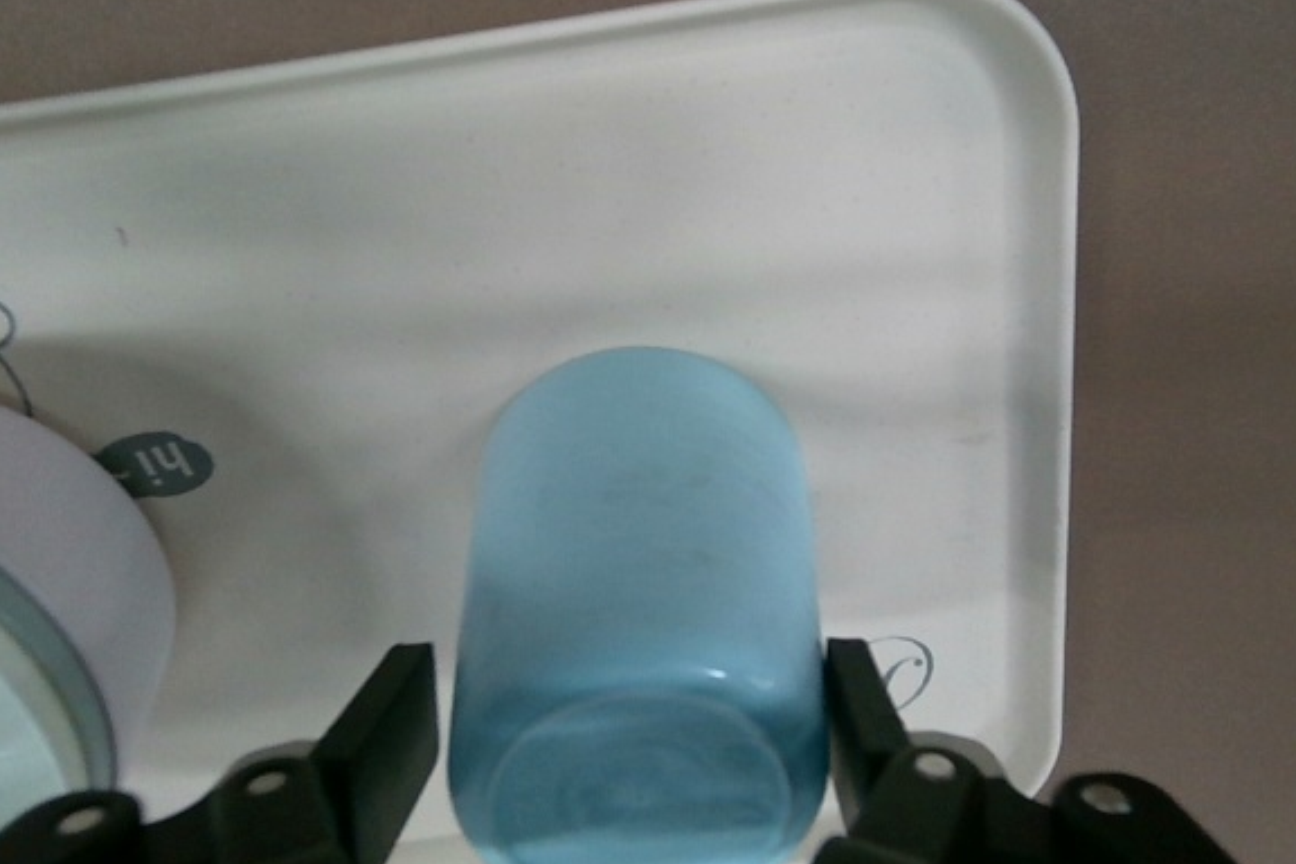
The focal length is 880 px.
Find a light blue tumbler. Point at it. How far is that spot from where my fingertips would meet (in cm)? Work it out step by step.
Where the fingertips would meet: pixel (631, 674), depth ≈ 16.4 cm
Light blue tumbler: pixel (637, 730), depth ≈ 12.3 cm
Forward = object depth - fingertip depth = 12.3 - 16.4 = -4.1 cm
Right of the fingertips ≈ 0.3 cm
Down from the fingertips ≈ -0.8 cm
Total distance = √(forward² + right² + down²) = √((-4.1)² + 0.3² + (-0.8)²) = 4.2 cm
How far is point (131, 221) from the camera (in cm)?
17.1
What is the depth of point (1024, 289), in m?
0.186
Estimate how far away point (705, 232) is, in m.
0.178
